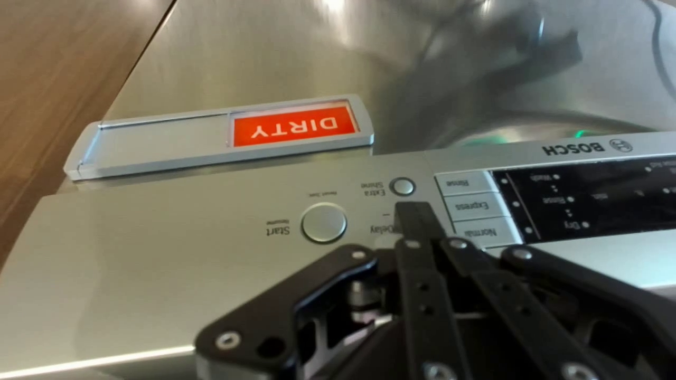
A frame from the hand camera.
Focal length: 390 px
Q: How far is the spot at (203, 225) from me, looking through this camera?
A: 7.3 inches.
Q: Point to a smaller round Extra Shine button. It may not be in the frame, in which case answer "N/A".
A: (402, 187)
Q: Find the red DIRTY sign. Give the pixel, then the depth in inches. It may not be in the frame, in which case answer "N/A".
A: (295, 125), 9.7 inches
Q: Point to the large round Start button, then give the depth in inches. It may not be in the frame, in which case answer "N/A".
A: (323, 222), 7.2 inches
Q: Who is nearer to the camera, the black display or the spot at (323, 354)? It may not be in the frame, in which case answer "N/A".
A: The spot at (323, 354).
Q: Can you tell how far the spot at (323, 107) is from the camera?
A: 10.4 inches.
